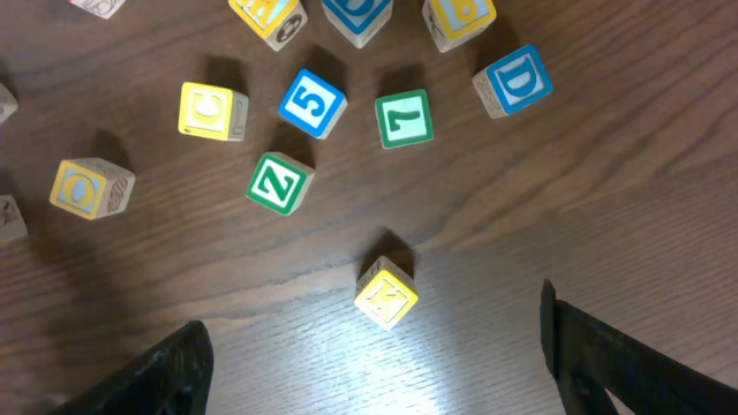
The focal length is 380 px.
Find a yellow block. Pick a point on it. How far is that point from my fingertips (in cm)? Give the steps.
Where the fingertips would meet: pixel (364, 343), depth ≈ 9.5 cm
Yellow block: pixel (205, 103), depth ≈ 22.0 cm
Ahead = object depth - fingertip depth = 22.0 - 9.5 = 12.5 cm
Right of the fingertips ≈ -9.4 cm
Down from the fingertips ≈ -9.6 cm
Distance = √(ahead² + right² + down²) = √(12.5² + (-9.4)² + (-9.6)²) = 18.4 cm
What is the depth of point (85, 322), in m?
0.276
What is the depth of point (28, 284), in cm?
27.2
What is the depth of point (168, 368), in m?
0.077
